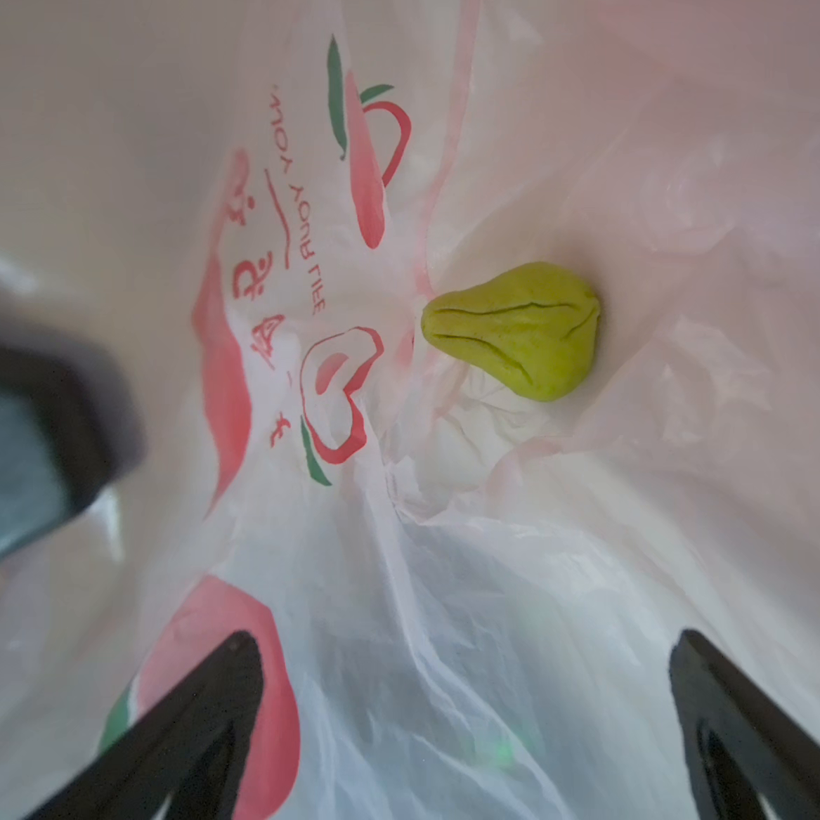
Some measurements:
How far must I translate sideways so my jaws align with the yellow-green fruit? right 3.0 cm
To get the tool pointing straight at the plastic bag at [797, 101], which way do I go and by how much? right 12.0 cm, then up 9.7 cm
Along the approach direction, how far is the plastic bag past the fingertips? 12.7 cm
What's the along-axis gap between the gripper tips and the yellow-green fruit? 14.1 cm
